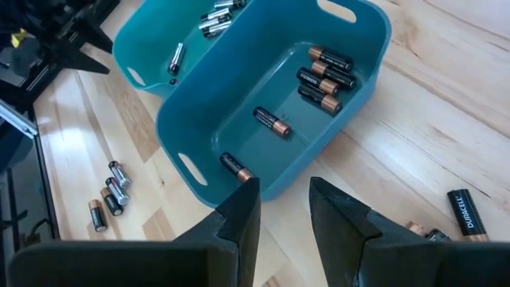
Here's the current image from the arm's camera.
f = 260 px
[request] To hold on to the dark Duracell battery seen at (459, 196) for as long as possible while panning, which way should the camera go, left or right?
[reply] Right
[request] To swap the dark Duracell battery seen at (459, 196) and the silver battery seen at (119, 194), which way should someone at the camera slide the silver battery seen at (119, 194), left or right?
[reply] Right
[request] Which side edge of the image does the silver battery seen at (119, 194) fail to be nearer to than the copper-topped battery seen at (319, 83), left or right?
[reply] Right
[request] If I crop the image to keep only what lies left of the gripper, will the copper-topped battery seen at (319, 83) still be in the crop?
[reply] No
